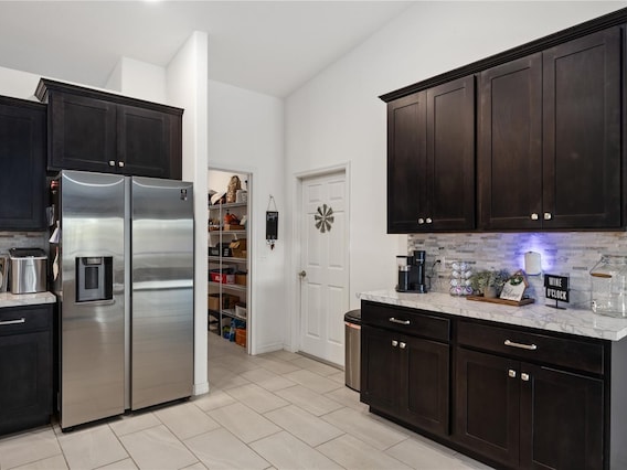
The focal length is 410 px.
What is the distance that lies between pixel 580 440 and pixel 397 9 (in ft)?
11.4

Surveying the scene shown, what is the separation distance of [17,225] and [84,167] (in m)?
0.66

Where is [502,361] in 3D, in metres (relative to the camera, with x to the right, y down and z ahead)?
(1.08, 0.72, 2.38)

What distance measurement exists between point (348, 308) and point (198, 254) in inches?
63.3

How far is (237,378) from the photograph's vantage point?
13.2 feet

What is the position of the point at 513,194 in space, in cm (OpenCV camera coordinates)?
(125, -25, 260)

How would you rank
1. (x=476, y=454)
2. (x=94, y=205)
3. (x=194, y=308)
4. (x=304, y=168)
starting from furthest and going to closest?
1. (x=304, y=168)
2. (x=194, y=308)
3. (x=94, y=205)
4. (x=476, y=454)

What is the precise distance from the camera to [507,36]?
9.91ft

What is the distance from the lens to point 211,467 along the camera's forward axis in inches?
97.9

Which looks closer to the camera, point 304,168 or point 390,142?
point 390,142

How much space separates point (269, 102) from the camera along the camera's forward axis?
5.04m

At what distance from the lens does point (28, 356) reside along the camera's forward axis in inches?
114

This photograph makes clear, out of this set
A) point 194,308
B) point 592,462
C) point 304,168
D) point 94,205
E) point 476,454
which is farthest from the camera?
point 304,168

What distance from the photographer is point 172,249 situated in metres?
3.38

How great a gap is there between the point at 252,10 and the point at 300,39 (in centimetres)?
64

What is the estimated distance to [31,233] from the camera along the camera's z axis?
11.3 ft

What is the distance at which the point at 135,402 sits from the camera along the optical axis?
321 cm

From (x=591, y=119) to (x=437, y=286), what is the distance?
1618mm

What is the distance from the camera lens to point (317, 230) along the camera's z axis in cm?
470

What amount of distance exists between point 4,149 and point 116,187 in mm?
872

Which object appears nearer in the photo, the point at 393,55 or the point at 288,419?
the point at 288,419

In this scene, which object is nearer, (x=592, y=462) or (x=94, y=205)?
(x=592, y=462)

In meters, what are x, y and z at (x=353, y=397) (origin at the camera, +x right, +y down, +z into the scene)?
(0.35, 1.40, 3.57)
